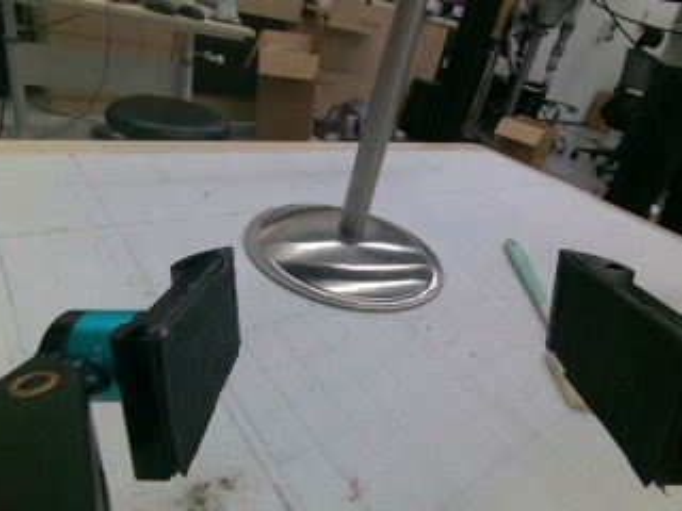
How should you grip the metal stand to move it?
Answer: Grip the upright pole and keep it vertical.
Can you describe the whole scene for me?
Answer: I'm looking across a white work surface marked with faint grid lines, with a shiny round metal base and an upright pole standing on it. A mint-green and beige tool lies to the right, partly hidden by one of my fingers. Behind the table is a cluttered room with cardboard boxes, a dark round stool and other equipment.
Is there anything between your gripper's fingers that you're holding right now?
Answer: No, my gripper is open and isn't holding anything.
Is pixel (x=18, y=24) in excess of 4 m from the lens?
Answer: no
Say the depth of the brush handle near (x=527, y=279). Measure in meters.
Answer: 0.361
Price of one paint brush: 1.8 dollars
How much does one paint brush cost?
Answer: 1.8 dollars
